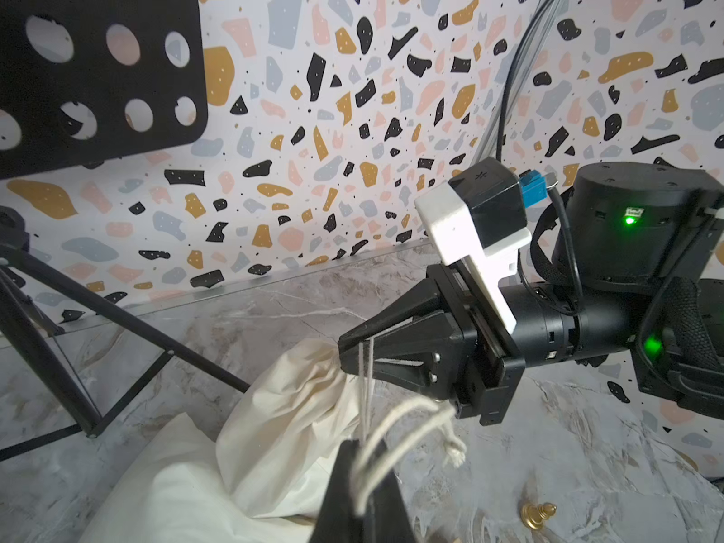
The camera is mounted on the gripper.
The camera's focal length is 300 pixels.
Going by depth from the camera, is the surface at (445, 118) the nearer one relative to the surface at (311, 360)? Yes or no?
No.
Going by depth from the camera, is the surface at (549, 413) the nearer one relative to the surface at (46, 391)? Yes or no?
No.
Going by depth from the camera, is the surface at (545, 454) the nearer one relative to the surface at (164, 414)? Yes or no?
No.
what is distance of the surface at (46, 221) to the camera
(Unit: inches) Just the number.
16.0
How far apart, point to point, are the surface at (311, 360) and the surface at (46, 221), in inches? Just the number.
16.9
